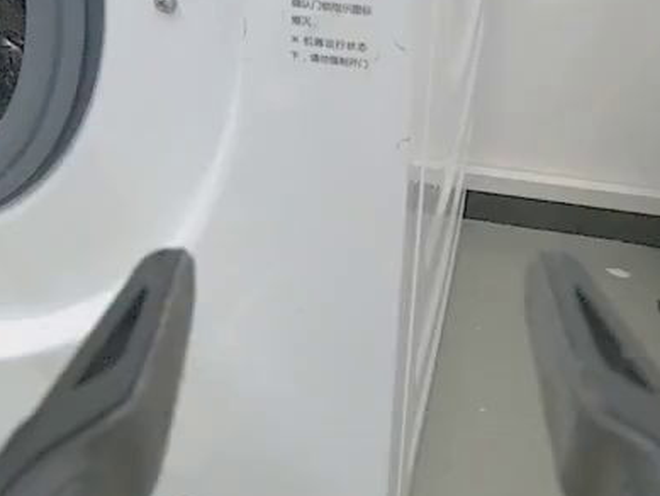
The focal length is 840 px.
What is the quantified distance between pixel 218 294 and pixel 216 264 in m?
0.020

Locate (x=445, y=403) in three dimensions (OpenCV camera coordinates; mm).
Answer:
(105, 141, 766)

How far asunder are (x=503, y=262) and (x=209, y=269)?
585 millimetres

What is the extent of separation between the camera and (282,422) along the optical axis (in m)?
0.447

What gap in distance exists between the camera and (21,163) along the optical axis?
40.2cm

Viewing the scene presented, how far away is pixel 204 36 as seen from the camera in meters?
0.335

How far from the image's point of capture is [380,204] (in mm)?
340

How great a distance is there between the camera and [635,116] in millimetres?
836

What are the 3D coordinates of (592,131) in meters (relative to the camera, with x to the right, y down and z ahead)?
(0.273, -0.121, 0.860)

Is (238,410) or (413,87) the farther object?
(238,410)

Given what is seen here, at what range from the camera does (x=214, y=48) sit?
33.7cm

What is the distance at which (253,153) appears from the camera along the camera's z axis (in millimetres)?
340

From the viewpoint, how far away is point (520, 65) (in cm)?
83.5

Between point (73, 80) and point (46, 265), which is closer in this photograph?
point (73, 80)

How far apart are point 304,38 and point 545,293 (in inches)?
8.60

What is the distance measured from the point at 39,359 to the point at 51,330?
0.017 m

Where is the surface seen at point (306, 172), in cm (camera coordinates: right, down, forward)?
(-1.0, -3.1, 34.0)

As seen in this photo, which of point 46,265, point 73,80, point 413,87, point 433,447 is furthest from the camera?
point 433,447

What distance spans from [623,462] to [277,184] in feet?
0.901

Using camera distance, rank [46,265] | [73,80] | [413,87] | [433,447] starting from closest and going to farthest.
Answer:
[413,87] < [73,80] < [46,265] < [433,447]

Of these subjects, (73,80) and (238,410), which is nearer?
(73,80)

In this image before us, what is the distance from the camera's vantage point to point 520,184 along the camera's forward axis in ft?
3.037

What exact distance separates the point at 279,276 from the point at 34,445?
0.300 metres
